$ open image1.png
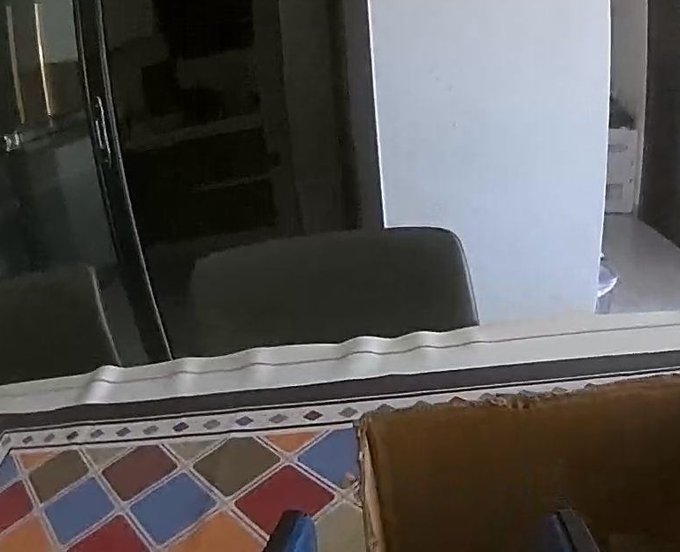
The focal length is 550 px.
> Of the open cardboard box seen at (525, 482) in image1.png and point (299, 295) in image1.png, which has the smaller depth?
the open cardboard box seen at (525, 482) in image1.png
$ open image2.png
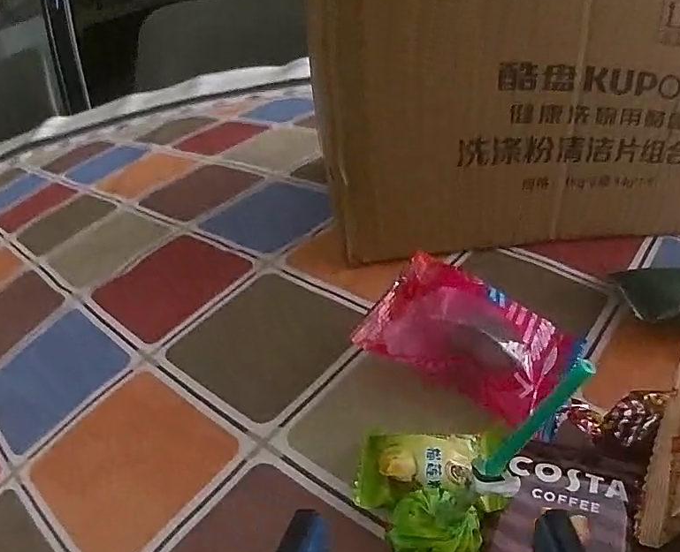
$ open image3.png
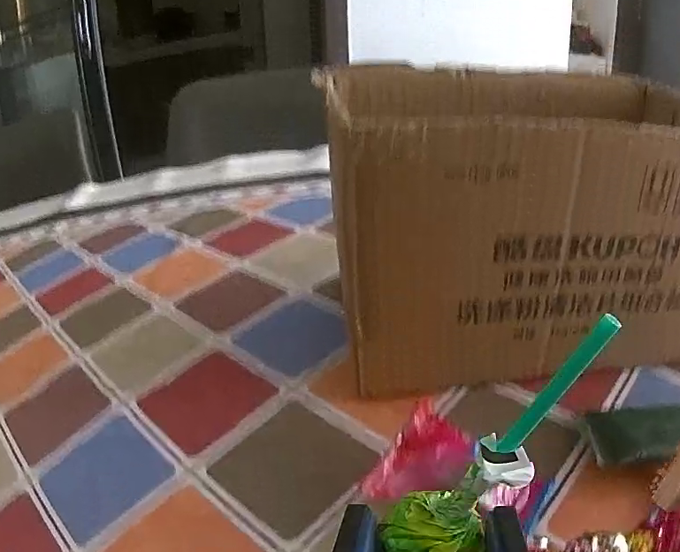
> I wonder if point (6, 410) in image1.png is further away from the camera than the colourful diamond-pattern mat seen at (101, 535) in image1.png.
yes
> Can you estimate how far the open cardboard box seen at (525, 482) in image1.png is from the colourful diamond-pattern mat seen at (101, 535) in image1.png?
363 millimeters
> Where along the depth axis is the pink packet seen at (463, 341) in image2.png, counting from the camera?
168 millimeters
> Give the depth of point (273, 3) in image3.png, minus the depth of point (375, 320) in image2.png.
1296 millimeters
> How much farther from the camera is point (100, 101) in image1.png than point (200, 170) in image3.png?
667 millimeters
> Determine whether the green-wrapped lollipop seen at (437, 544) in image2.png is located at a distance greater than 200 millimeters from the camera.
no
